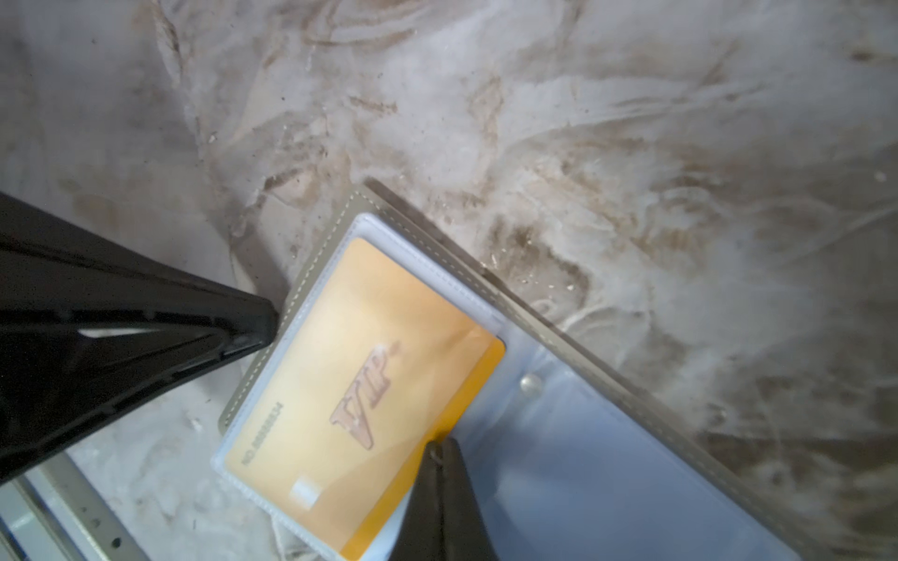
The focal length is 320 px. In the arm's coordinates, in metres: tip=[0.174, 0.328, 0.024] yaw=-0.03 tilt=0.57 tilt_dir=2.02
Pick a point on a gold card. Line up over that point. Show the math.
Gold card: at (370, 384)
Where the gripper would land: (446, 444)
Offset right in the image ≈ -0.020 m
Offset up in the image ≈ 0.020 m
Image right, in the arm's axes = (cos(yaw), sin(yaw)) = (cos(-0.03), sin(-0.03)) = (1.000, -0.030)
Image up, in the arm's axes = (-sin(yaw), cos(yaw)) = (0.030, 1.000)
Move = offset right * image right + offset up * image up = -0.020 * (1.000, -0.030) + 0.020 * (0.030, 1.000) = (-0.019, 0.021) m
Target = tip + move = (0.174, 0.328) + (-0.019, 0.021) = (0.155, 0.349) m
Length of the move = sqrt((-0.019)^2 + 0.021^2) = 0.028 m
Lined up before the move (within 0.02 m)? 0.028 >= 0.02, so no
